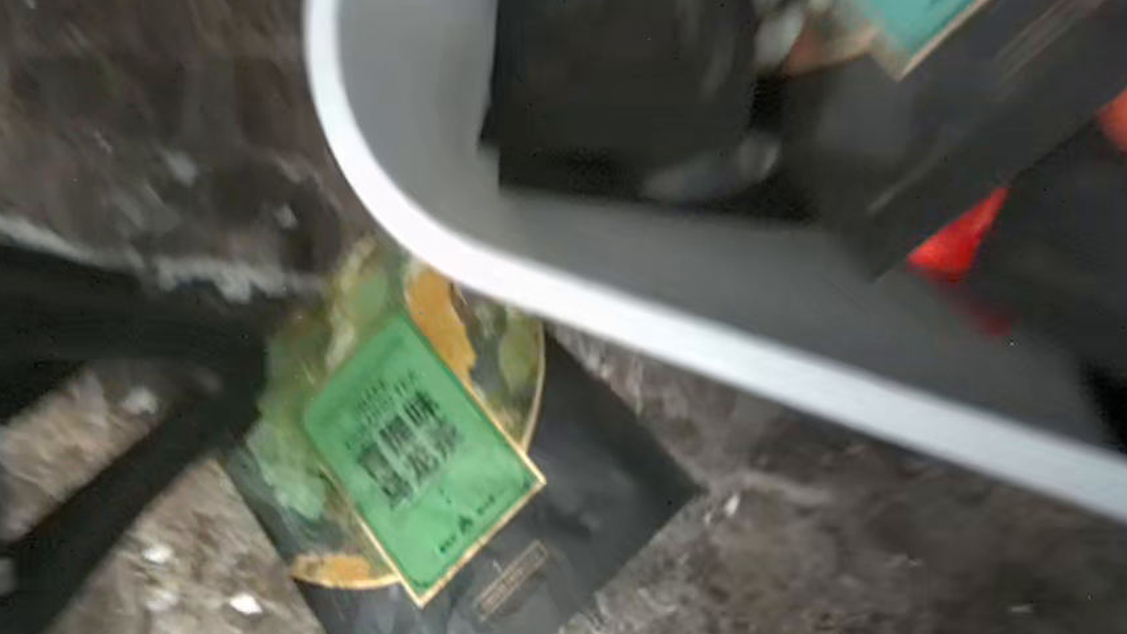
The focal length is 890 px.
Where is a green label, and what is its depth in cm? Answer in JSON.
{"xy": [434, 475], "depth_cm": 19.3}
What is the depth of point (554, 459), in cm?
18.9
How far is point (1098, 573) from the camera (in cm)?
15.6
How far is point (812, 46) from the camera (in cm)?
14.7
